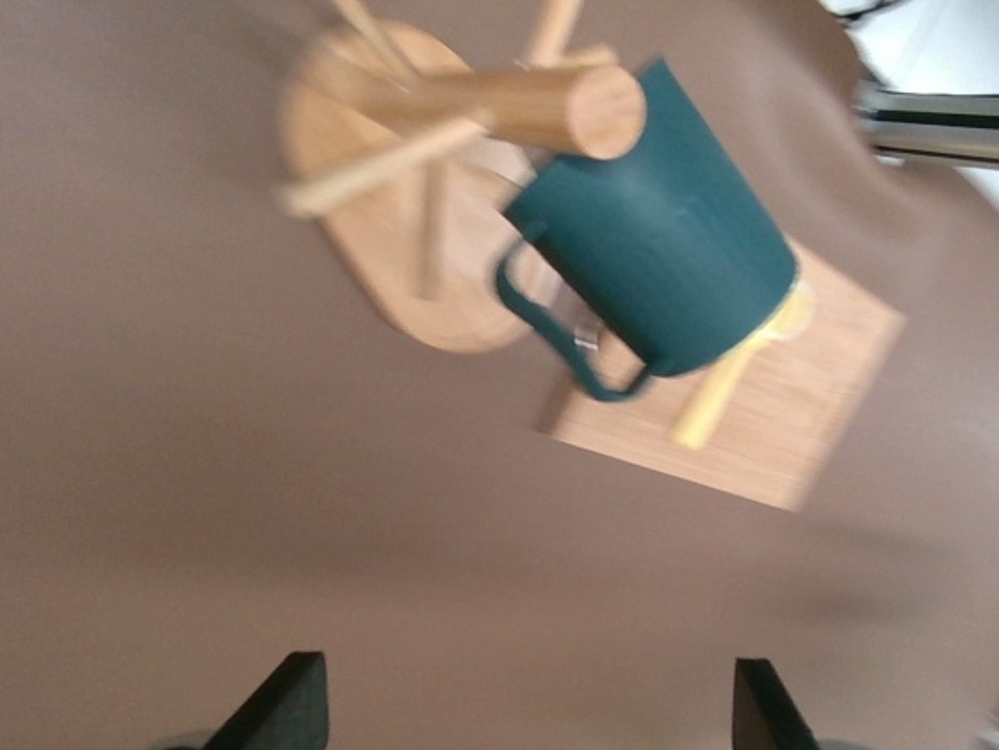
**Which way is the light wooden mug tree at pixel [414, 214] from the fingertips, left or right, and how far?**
About 9.7 centimeters left.

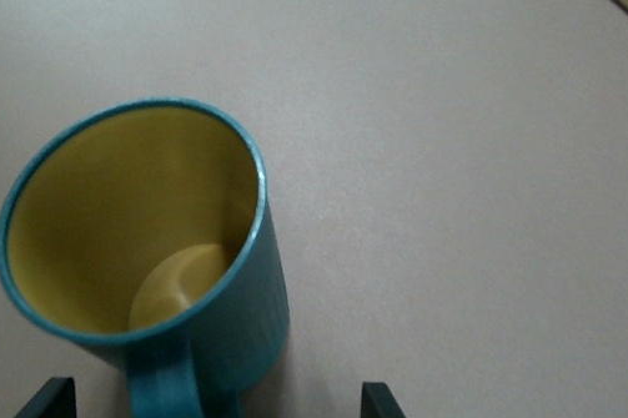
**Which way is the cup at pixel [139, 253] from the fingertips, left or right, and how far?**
About 3.8 centimeters left.

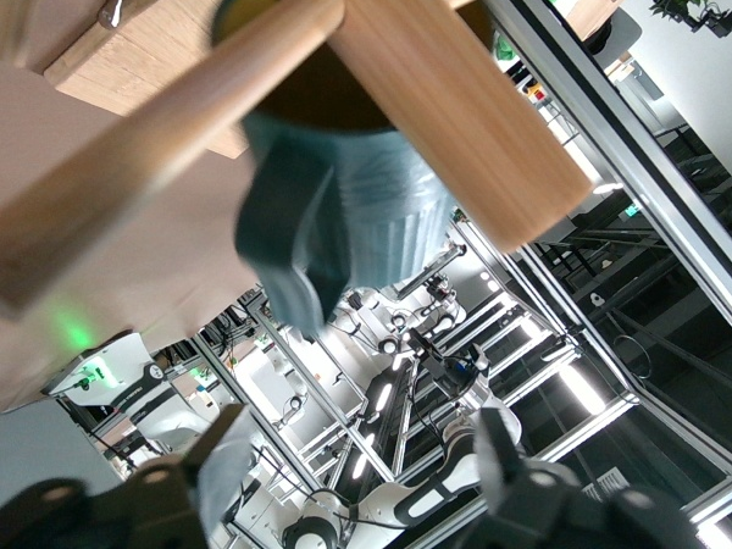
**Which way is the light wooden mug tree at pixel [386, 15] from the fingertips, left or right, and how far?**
About 0.9 centimeters right.

